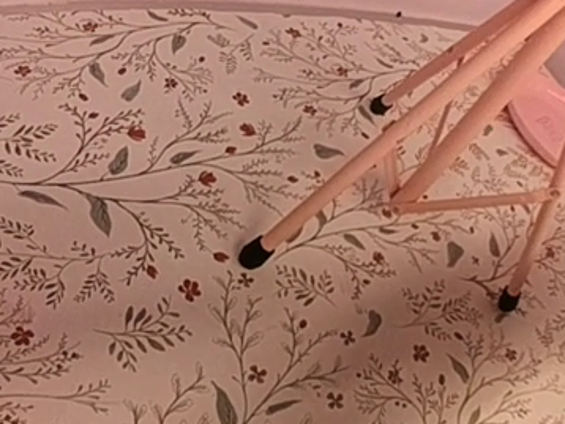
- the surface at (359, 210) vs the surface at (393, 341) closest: The surface at (393, 341)
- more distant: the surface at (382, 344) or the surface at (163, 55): The surface at (163, 55)
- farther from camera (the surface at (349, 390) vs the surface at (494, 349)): The surface at (494, 349)
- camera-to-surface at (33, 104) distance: 43.1 centimeters
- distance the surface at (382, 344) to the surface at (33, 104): 36.0 centimeters
